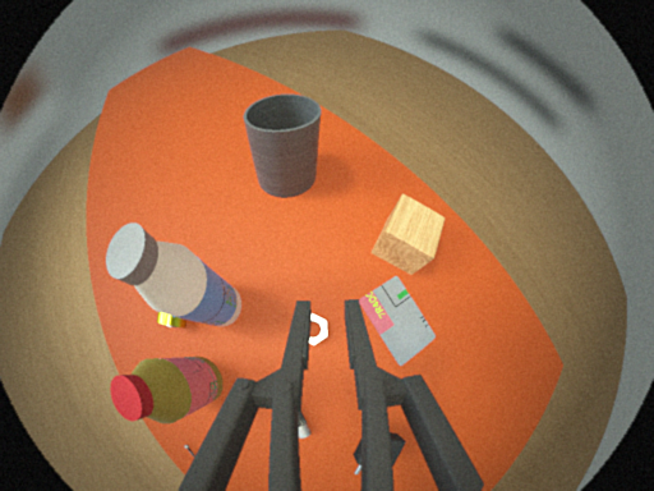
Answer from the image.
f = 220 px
The mug at (286, 147) is at a depth of 196 mm.
Measured from the camera, the bottle at (171, 278) is 99 mm away.
In camera coordinates, the spot at (455, 178) has a depth of 1398 mm.
Measured from the camera, the spot at (317, 301) is 220 mm away.
From the lens, the block at (409, 235) is about 198 mm away.
